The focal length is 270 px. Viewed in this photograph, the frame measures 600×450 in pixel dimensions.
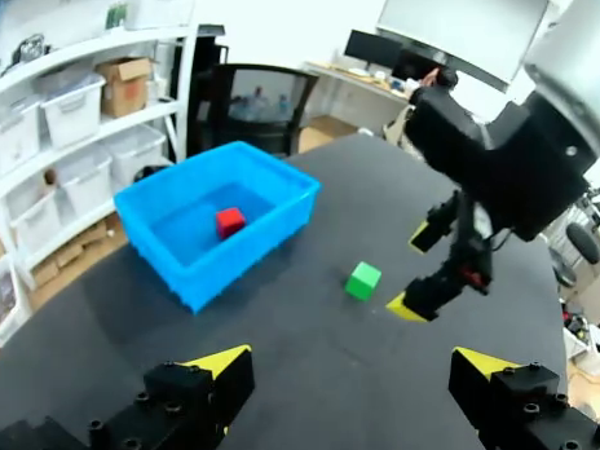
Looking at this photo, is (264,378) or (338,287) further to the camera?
(338,287)

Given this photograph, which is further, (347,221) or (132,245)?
(347,221)

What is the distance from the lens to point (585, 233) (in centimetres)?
90.2

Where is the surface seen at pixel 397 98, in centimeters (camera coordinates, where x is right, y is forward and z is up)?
(79.0, 207.9, 111.5)

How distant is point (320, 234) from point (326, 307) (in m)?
0.127

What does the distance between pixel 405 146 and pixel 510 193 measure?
1.927 m

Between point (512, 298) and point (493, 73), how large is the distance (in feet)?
9.815

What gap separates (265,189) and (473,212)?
0.332 meters

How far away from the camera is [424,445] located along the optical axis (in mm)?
180

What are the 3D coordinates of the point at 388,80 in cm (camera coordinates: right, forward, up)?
(83.5, 243.0, 151.2)

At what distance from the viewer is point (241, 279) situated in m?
0.311

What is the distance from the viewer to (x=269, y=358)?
0.791 feet

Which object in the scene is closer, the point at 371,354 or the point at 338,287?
the point at 371,354

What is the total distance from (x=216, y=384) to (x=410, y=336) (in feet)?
0.902

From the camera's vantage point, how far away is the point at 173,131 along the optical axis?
1423 millimetres

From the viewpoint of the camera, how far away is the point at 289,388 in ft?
0.721

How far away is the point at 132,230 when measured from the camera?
10.95 inches

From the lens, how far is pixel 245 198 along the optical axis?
0.429 m

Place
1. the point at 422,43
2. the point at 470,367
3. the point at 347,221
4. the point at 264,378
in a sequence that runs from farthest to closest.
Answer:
the point at 422,43
the point at 347,221
the point at 264,378
the point at 470,367

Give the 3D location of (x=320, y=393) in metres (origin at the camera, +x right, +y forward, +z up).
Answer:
(0.013, 0.220, -0.156)

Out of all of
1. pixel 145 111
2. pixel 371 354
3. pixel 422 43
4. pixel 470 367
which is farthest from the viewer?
pixel 422 43

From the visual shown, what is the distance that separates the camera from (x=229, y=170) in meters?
0.436

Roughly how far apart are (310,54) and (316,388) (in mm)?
3042
